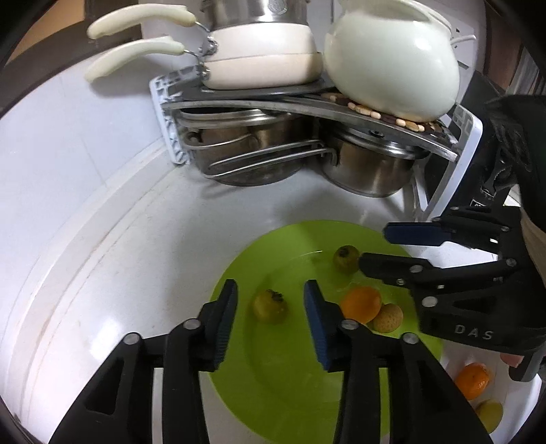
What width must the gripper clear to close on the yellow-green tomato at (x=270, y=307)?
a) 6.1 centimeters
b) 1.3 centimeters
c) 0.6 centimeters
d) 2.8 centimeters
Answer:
d)
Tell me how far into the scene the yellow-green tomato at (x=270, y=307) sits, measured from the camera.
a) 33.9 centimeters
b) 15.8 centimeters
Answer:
b)
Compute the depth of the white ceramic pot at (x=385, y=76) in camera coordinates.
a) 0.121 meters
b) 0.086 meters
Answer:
a)
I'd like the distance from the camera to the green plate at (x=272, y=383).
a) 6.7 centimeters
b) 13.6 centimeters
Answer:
b)
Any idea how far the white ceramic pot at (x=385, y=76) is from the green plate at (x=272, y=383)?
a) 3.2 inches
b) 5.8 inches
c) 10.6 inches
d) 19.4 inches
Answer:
c)
